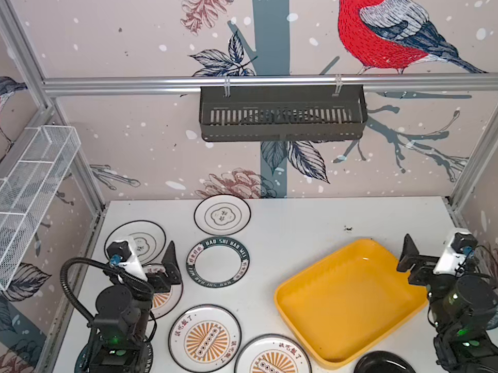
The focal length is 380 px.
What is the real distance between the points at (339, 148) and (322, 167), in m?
0.089
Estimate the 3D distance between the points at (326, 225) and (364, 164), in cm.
22.4
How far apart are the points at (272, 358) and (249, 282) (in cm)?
22.9
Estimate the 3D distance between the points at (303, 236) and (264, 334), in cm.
33.8
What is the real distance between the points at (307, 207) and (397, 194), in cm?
30.9
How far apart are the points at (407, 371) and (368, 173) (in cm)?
61.2
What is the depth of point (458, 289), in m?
0.601
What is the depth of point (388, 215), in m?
1.198
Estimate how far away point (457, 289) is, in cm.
60.1
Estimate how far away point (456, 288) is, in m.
0.603
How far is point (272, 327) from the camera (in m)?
0.936
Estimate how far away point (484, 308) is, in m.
0.579
